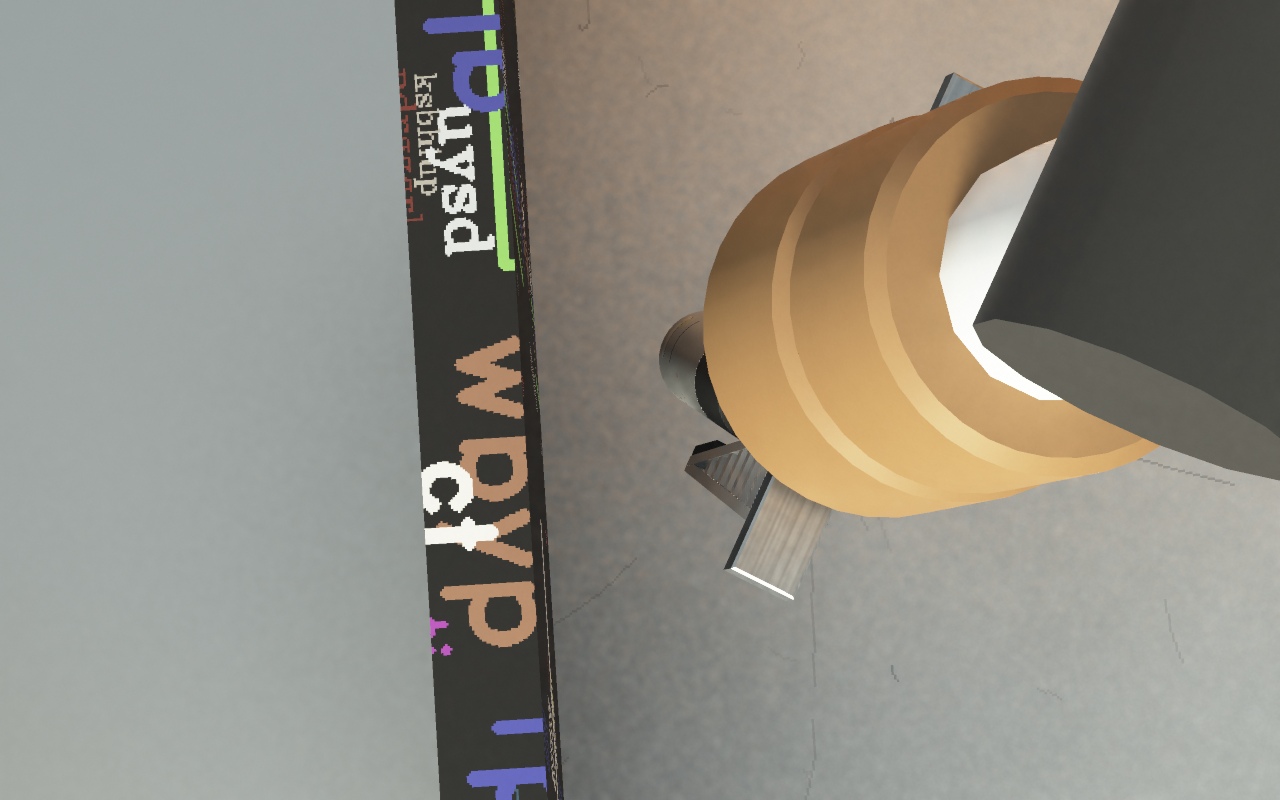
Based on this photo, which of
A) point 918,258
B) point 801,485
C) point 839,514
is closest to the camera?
point 918,258

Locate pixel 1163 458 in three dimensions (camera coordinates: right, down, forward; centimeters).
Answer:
(12.9, 1.4, 116.0)

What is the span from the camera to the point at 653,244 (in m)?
1.17

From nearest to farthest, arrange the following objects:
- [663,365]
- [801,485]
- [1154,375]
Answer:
[1154,375]
[801,485]
[663,365]

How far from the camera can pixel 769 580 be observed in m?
0.89

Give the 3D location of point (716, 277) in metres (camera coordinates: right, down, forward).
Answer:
(0.014, -0.023, 0.881)

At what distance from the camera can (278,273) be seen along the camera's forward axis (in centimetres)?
206.9

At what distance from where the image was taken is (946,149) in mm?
799

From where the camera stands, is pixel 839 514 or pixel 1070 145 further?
pixel 839 514

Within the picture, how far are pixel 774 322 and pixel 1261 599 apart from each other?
0.34m

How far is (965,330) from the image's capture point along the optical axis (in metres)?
0.79

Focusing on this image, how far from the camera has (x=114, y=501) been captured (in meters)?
2.05

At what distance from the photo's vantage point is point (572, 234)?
1170mm

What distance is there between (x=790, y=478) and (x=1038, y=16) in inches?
12.82

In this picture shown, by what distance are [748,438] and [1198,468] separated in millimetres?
303

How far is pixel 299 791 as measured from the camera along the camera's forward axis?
2.03 metres

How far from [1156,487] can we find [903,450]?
34.8 centimetres

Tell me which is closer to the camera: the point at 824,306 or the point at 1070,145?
the point at 1070,145

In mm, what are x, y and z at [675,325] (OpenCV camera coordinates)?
(8, -16, 1018)

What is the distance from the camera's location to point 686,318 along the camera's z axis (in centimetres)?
101.7

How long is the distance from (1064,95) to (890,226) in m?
0.04

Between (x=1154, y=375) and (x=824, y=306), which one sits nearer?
(x=1154, y=375)

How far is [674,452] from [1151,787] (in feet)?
0.47
